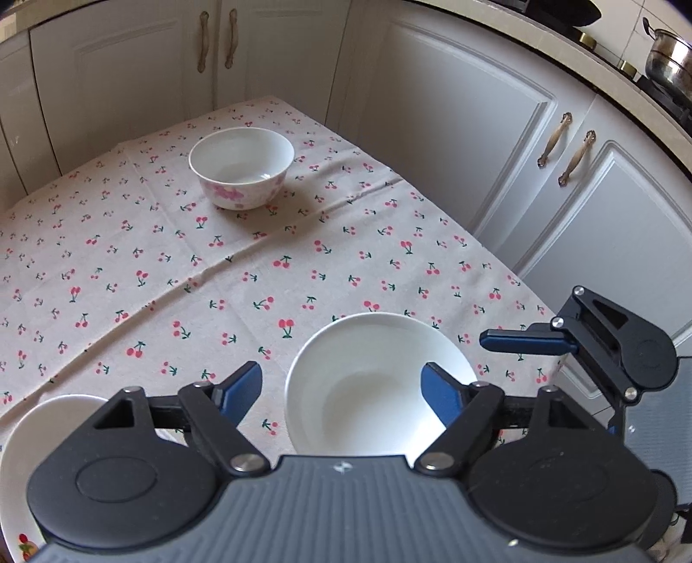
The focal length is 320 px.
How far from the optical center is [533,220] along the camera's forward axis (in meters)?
0.62

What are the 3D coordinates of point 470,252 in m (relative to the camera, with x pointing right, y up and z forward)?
(0.146, 0.043, 0.346)

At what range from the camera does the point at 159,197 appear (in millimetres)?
311

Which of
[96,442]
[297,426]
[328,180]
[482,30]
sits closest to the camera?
[96,442]

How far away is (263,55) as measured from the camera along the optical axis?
0.59 metres

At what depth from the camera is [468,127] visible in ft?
2.07

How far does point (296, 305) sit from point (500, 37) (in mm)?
660

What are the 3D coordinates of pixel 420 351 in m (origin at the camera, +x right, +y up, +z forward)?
(0.042, -0.032, 0.167)

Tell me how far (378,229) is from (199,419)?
0.957 feet

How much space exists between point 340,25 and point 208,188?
0.73m

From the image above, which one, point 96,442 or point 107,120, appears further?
point 107,120

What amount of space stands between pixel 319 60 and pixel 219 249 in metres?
0.73

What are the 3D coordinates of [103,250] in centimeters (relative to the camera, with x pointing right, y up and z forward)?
(-24.2, 4.0, 25.9)

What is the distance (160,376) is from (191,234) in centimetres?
14.5

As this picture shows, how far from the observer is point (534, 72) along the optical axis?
44.3 centimetres

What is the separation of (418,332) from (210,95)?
713mm

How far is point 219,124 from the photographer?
1.355 ft

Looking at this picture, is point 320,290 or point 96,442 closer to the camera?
point 96,442

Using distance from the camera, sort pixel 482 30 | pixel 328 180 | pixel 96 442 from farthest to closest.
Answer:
pixel 482 30, pixel 328 180, pixel 96 442

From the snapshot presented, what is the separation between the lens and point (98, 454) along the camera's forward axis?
5.1 cm

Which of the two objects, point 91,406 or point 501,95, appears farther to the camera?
point 501,95

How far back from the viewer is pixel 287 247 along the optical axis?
30.2 centimetres

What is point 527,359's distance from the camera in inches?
10.88
